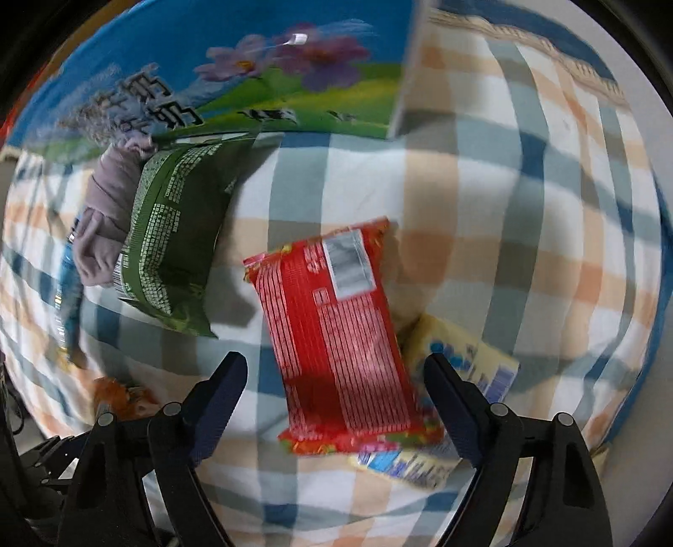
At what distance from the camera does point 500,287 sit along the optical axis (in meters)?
0.14

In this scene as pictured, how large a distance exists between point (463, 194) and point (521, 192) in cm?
4.8

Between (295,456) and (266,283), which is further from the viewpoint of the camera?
(295,456)

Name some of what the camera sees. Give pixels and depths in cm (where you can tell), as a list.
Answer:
- cardboard box (236, 80)
- red snack packet (337, 337)
- checked cloth (526, 236): 13.7 cm

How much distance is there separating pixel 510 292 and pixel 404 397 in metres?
0.10

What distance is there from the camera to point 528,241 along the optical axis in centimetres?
13.7

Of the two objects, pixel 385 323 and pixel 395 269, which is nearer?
pixel 385 323

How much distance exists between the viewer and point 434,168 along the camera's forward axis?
0.13 m

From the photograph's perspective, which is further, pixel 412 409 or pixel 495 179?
pixel 495 179

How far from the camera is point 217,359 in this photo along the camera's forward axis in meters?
0.15

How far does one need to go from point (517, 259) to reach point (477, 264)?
0.03 m

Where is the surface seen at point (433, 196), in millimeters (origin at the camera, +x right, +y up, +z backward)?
(56, 50, -134)

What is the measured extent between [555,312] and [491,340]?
62 millimetres

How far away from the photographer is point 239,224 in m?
0.14

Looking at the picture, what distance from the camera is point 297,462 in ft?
0.51

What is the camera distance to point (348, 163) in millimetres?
137

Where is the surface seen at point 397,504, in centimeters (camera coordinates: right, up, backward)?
(5.2, -18.6, -15.6)

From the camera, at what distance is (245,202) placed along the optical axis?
143 mm
